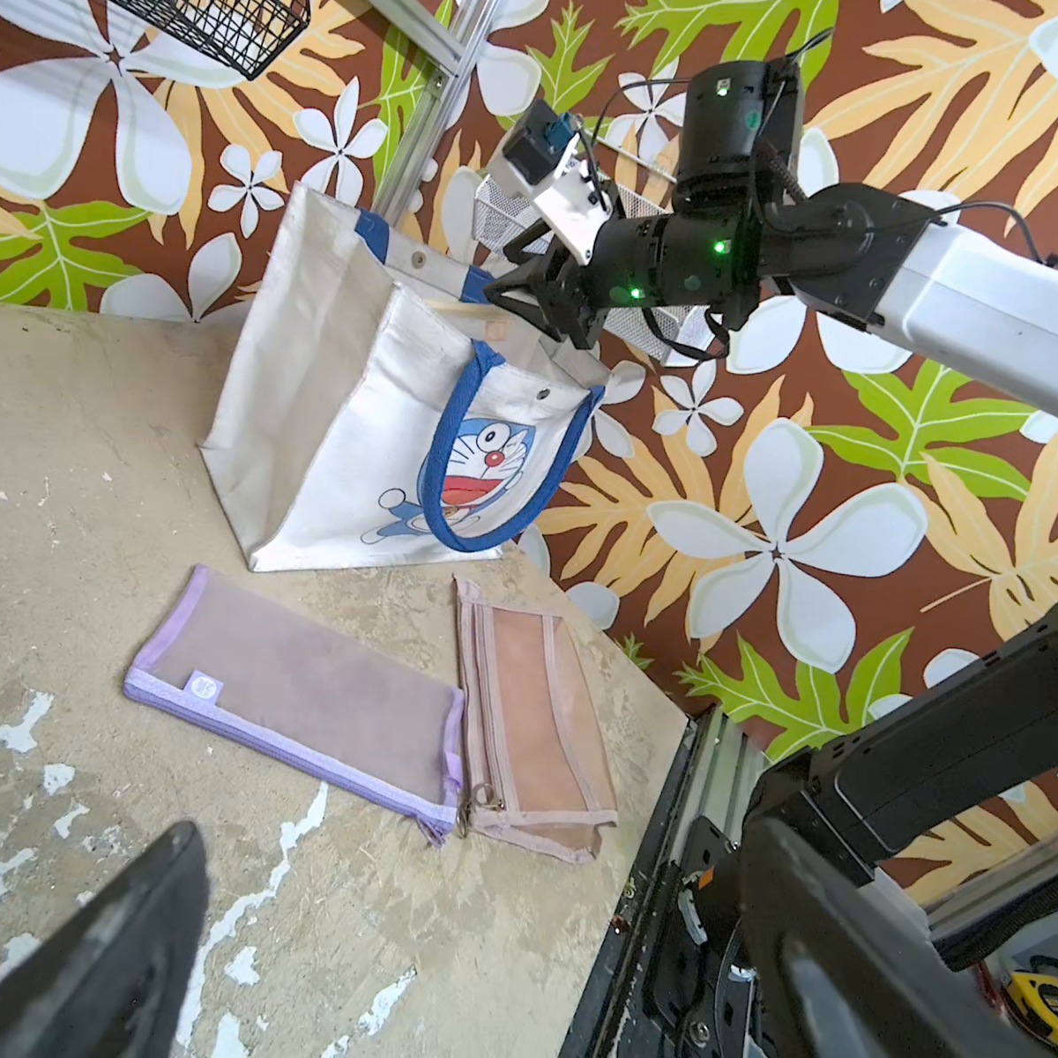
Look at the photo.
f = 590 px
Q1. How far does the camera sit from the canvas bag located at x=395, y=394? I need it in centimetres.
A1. 42.8 cm

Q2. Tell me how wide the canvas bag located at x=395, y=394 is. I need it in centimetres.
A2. 30.0 cm

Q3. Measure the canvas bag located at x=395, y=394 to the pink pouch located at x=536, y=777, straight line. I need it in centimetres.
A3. 28.6 cm

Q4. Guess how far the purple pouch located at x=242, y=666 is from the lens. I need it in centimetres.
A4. 40.1 cm

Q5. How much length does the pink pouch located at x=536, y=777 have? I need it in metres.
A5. 0.209 m

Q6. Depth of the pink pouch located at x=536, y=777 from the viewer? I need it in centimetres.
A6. 44.6 cm

